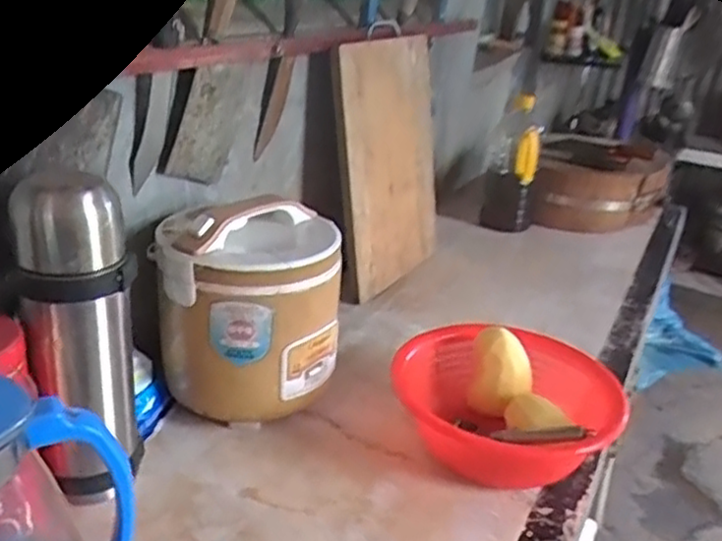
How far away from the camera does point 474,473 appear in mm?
741

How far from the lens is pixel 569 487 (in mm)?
759

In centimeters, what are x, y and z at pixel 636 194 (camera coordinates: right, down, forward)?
(61.9, -17.1, 157.6)

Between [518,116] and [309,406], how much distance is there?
83.2cm

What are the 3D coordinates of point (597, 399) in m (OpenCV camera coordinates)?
(0.271, 0.148, 0.806)

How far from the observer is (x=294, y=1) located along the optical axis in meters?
0.93

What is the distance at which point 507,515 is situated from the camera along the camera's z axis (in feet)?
2.36

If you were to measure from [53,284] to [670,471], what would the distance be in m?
1.99

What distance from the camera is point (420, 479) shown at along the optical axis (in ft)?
2.47

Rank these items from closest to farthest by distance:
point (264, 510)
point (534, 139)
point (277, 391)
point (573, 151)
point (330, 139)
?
1. point (264, 510)
2. point (277, 391)
3. point (330, 139)
4. point (534, 139)
5. point (573, 151)

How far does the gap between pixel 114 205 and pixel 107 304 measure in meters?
0.09

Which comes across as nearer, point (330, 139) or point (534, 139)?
point (330, 139)

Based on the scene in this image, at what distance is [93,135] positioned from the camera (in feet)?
2.34

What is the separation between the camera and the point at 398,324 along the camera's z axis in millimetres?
1115

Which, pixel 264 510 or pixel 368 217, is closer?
pixel 264 510

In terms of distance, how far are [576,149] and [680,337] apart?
685mm

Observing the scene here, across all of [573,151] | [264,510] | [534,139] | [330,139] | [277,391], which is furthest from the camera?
[573,151]

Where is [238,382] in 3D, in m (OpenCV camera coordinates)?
(-0.135, 0.123, 0.777)

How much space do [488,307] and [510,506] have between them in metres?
0.58

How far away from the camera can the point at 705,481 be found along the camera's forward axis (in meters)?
2.04

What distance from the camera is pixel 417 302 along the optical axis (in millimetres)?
1172

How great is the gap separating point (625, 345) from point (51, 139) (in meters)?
0.84

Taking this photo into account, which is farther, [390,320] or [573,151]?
[573,151]
